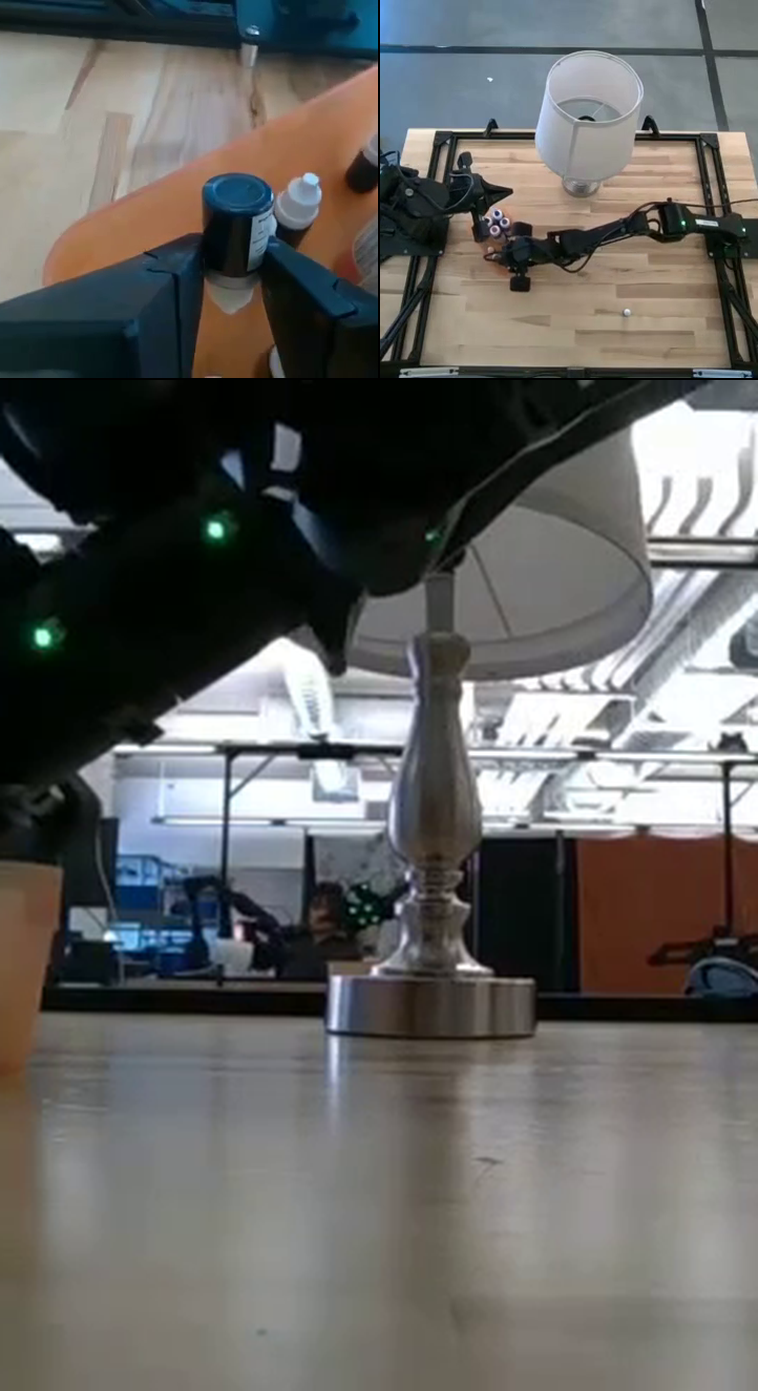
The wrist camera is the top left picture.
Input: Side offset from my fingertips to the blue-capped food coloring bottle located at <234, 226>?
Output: 0.3 cm left
